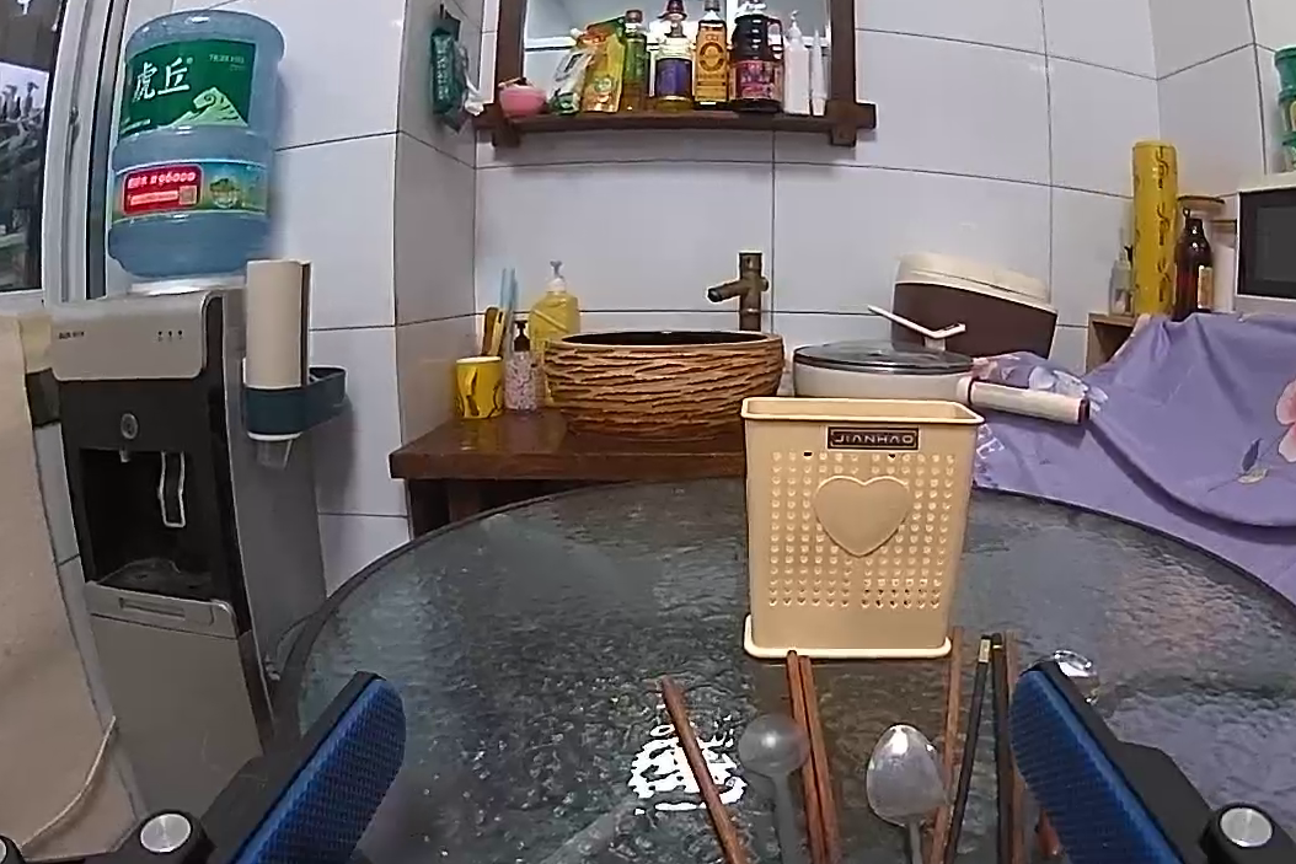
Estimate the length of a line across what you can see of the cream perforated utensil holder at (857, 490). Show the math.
Real span ≈ 13.2 cm
Edges: (748, 526), (964, 529)
Apparent span = √((964 - 748)² + (529 - 526)²) = 216 px
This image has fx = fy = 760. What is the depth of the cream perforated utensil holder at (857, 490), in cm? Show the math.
Depth = focal length · real span / apparent span = 760 · 13.2 / 216 = 46.4 cm
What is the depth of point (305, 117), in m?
0.980
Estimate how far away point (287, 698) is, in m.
0.387
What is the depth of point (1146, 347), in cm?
118.1
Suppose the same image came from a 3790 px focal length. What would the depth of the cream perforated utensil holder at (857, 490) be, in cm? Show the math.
Depth = focal length · real span / apparent span = 3790 · 13.2 / 216 = 231.6 cm
